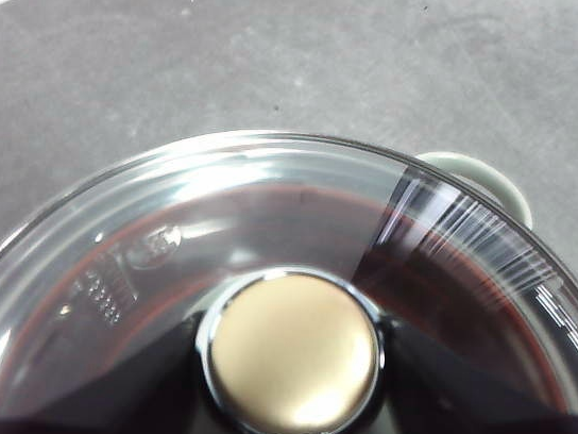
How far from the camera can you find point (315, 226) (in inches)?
7.59

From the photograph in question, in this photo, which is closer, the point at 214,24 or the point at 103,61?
the point at 103,61

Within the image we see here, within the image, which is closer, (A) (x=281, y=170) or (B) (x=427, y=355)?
(B) (x=427, y=355)

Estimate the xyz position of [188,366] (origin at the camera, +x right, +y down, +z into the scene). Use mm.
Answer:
(-24, 35, 114)

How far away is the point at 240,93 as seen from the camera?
44.6 centimetres

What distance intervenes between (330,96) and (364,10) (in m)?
0.141

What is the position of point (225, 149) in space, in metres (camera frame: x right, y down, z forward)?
(-0.025, -0.027, 0.191)

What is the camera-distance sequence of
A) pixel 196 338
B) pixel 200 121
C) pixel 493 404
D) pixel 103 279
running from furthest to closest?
pixel 200 121, pixel 103 279, pixel 196 338, pixel 493 404

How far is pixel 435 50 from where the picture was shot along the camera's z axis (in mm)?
492

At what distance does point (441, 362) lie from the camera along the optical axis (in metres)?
0.098

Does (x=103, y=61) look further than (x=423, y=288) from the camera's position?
Yes

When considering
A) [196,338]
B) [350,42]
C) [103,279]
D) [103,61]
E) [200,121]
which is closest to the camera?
[196,338]

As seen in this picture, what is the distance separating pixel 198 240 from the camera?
19.0cm

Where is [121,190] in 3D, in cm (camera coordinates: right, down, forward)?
(-6.3, -1.0, 18.2)

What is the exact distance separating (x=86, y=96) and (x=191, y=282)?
31.2cm

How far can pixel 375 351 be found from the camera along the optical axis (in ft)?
0.349

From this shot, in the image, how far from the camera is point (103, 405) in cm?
8.3

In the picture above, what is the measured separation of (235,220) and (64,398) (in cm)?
11.2

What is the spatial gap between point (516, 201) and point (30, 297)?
21.3cm

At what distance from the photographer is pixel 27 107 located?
1.393ft

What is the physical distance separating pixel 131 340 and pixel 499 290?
5.38 inches

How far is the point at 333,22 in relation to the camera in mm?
510

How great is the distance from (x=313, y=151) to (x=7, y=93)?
364 millimetres
